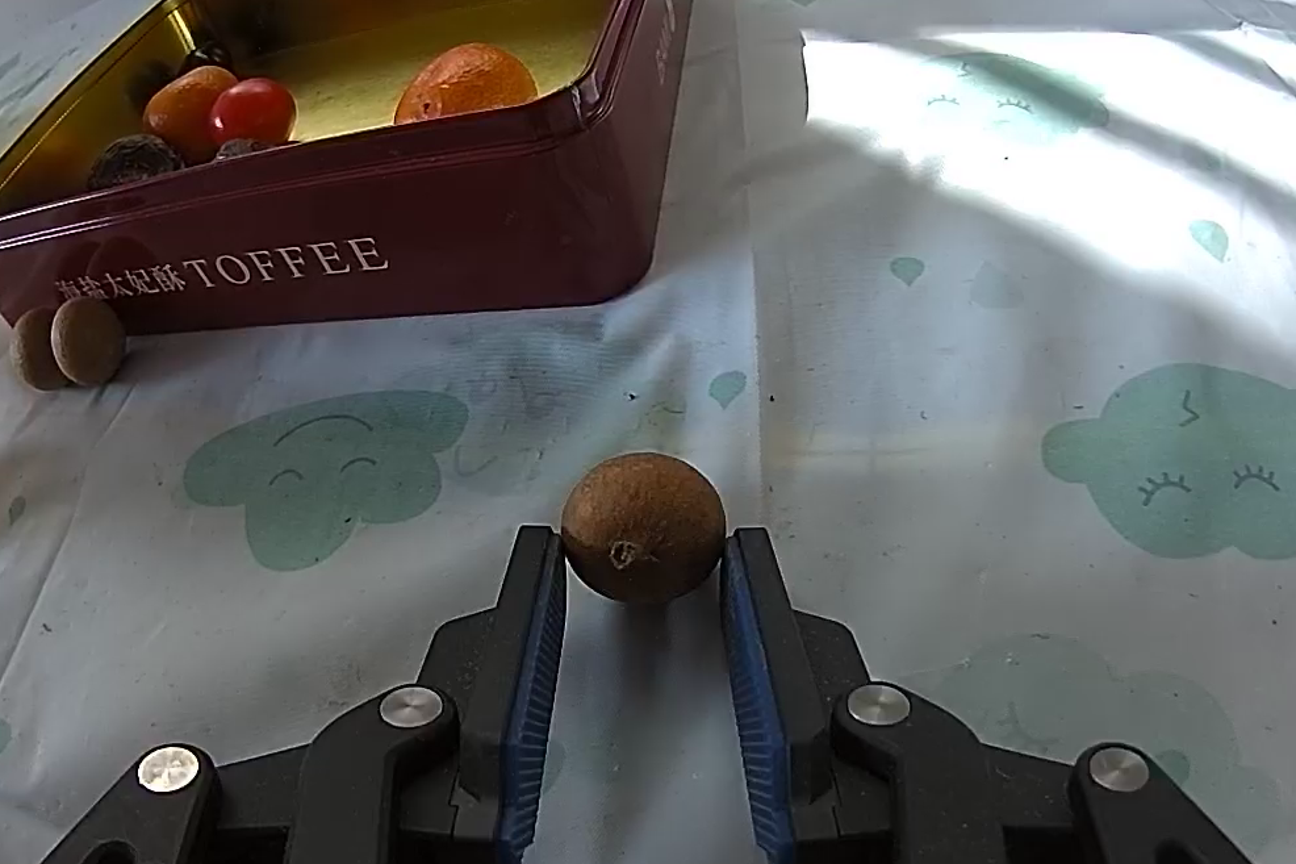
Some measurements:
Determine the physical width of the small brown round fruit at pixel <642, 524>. I'd estimate 2.4 centimeters.
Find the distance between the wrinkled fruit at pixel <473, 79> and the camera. 19.5 centimeters, roughly.
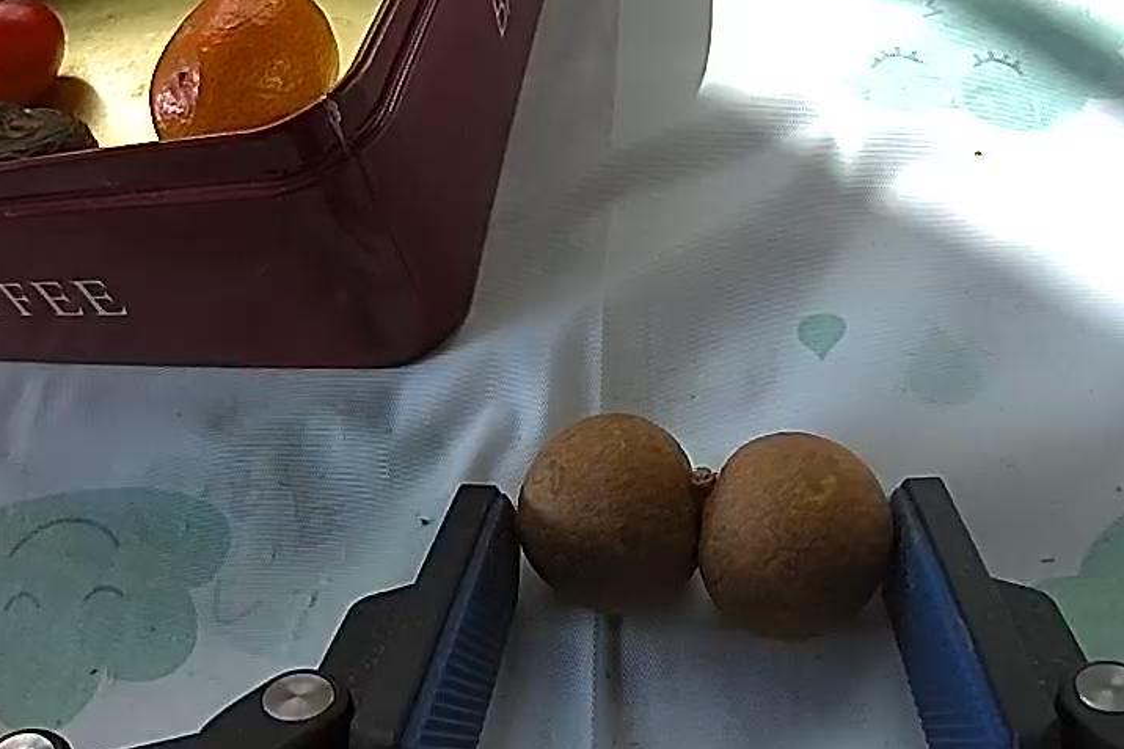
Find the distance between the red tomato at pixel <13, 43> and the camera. 20.0 centimeters, roughly.
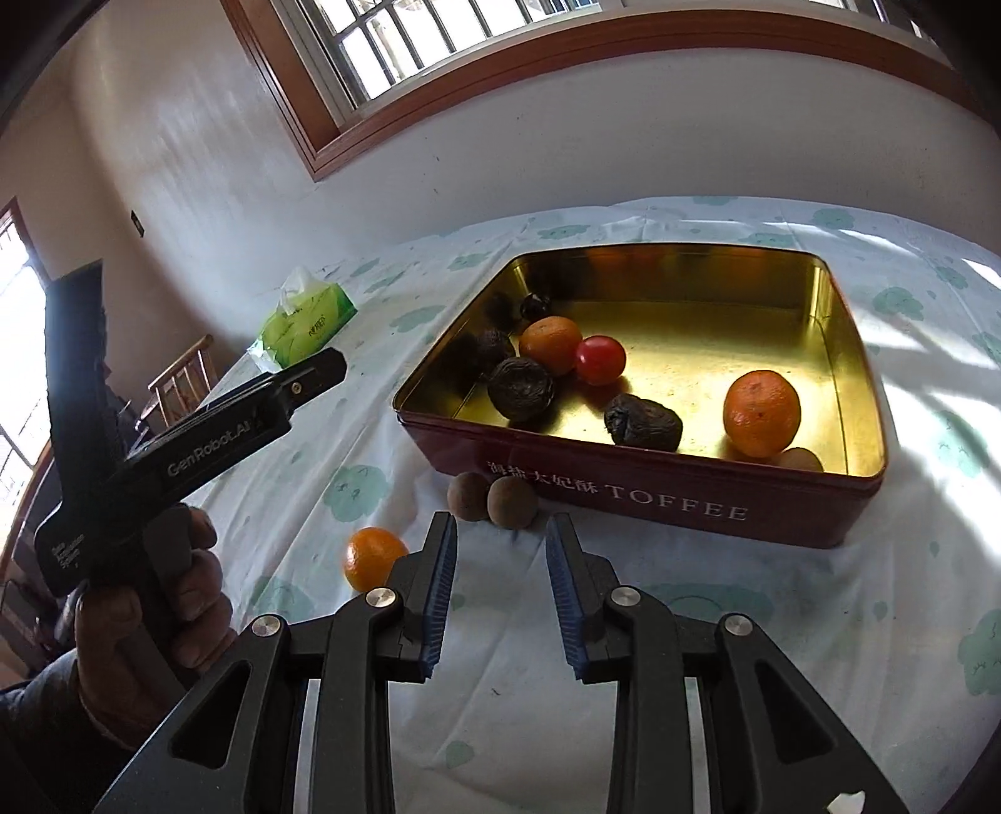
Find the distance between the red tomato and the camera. 21.0 centimeters, roughly.
